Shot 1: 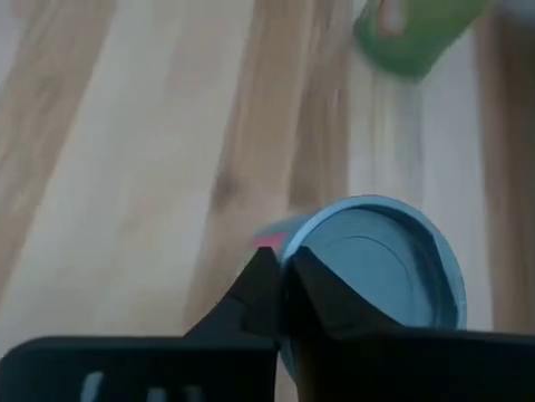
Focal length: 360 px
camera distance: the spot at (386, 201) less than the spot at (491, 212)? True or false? true
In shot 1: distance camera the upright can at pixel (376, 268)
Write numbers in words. twelve centimetres
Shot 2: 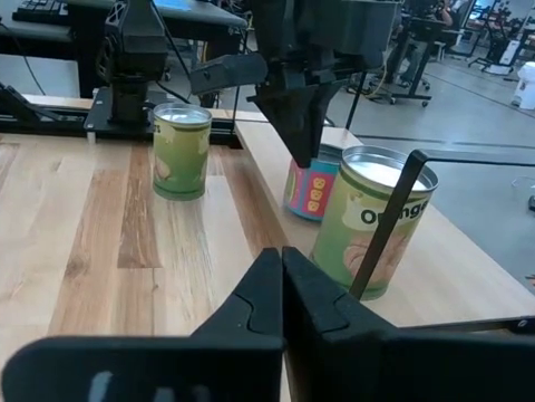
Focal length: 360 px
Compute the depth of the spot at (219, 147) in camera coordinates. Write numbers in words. fifty-nine centimetres
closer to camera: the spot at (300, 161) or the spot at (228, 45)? the spot at (300, 161)
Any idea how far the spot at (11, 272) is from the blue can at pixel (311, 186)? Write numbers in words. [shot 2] twenty-eight centimetres
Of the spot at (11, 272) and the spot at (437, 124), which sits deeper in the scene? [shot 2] the spot at (437, 124)
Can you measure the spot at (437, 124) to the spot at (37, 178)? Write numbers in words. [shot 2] four hundred seven centimetres
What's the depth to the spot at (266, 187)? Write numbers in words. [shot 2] forty-two centimetres
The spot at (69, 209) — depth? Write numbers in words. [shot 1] eighteen centimetres
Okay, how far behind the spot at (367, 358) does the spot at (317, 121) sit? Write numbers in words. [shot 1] eighteen centimetres
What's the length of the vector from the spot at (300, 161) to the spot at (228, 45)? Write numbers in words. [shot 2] seventy-eight centimetres
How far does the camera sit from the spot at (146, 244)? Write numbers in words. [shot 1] eighteen centimetres
